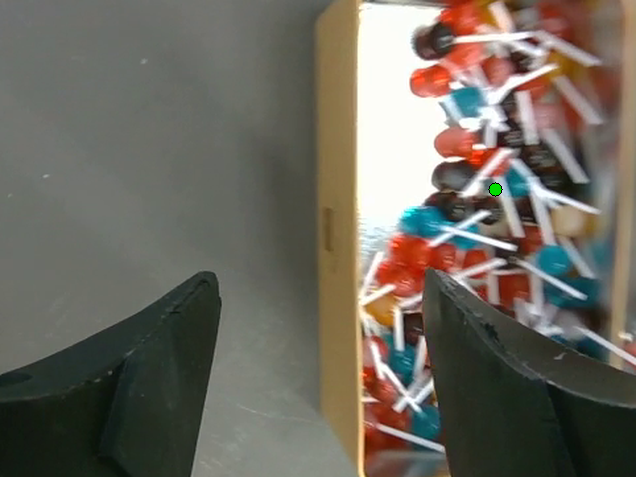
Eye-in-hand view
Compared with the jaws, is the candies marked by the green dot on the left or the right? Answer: right
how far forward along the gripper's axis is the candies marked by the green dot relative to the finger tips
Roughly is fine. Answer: roughly 0.08m
